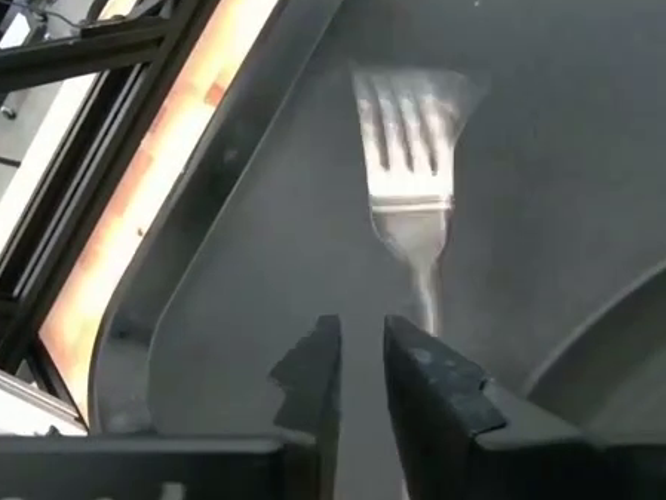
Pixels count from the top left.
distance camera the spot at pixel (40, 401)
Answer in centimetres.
It's roughly 27.0 centimetres from the lens.
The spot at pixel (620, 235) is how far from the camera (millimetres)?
About 143 millimetres from the camera.
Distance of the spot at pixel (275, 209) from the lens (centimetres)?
It's roughly 23.0 centimetres from the lens.
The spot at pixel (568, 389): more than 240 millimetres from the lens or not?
no
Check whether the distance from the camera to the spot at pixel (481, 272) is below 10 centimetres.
no
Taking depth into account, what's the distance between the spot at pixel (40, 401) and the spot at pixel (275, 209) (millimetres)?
roughly 181 millimetres
